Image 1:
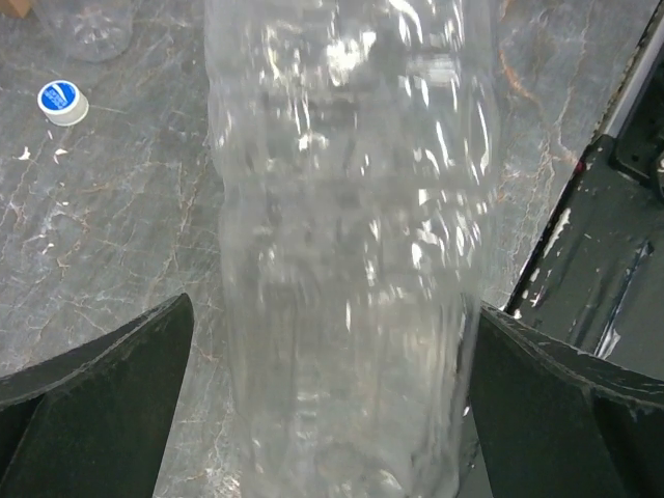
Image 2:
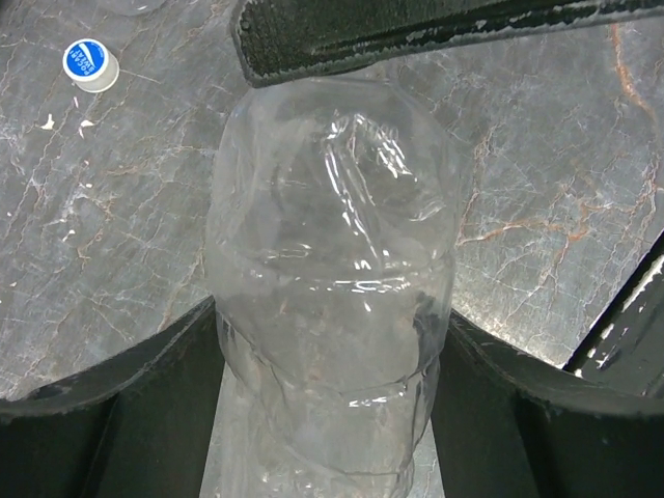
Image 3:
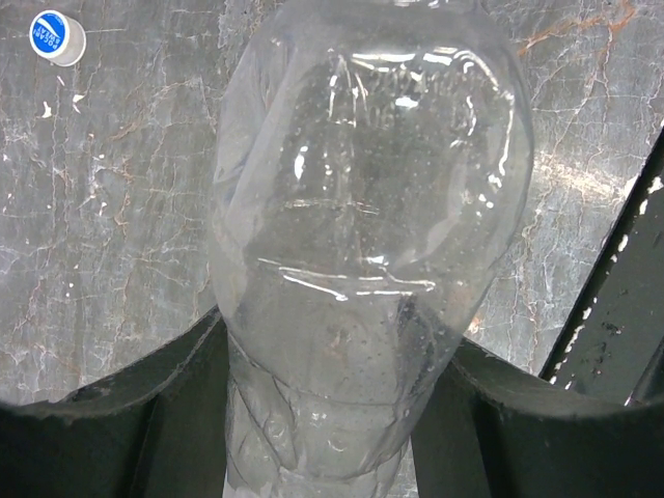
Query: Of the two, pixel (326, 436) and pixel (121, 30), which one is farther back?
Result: pixel (121, 30)
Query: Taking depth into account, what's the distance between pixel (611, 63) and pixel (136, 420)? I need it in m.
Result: 0.27
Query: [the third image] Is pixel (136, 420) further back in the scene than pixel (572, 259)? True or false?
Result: False
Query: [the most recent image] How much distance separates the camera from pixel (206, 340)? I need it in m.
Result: 0.10
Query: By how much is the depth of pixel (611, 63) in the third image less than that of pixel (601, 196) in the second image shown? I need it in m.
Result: 0.05
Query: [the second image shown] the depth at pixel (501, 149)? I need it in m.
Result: 0.29
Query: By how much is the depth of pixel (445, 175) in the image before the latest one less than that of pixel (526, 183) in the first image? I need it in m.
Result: 0.06
